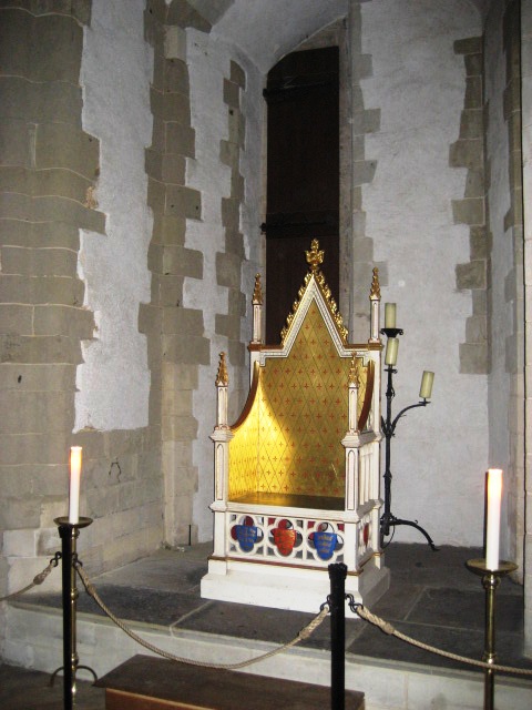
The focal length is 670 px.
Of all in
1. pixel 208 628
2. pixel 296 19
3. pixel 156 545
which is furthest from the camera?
pixel 296 19

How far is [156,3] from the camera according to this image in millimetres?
4723

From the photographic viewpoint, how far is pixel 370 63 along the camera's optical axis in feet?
17.2

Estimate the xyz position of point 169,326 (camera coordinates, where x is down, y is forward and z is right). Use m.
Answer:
(-0.20, 4.70, -0.68)

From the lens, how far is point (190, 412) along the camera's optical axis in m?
4.76

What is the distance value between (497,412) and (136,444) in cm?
243

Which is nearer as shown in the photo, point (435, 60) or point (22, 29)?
point (22, 29)

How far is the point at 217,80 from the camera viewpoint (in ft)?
17.1

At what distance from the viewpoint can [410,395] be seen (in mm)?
5023

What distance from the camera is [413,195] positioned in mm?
5082

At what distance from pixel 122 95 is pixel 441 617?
11.7 ft

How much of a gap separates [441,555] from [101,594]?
232 cm

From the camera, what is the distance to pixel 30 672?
3346 mm

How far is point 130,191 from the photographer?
4371mm

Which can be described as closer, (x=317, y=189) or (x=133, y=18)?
(x=133, y=18)

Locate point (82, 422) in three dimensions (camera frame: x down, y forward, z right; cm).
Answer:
(38, 385, -105)

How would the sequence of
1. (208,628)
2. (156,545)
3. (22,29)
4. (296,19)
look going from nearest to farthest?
(208,628) → (22,29) → (156,545) → (296,19)

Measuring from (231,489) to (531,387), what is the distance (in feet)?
5.88

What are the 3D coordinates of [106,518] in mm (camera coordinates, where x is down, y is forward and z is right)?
(989, 4066, -962)

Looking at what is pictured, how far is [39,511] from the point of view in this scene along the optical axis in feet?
11.9

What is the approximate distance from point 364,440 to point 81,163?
2.25 m

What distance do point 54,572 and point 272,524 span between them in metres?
1.21

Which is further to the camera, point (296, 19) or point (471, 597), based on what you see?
point (296, 19)
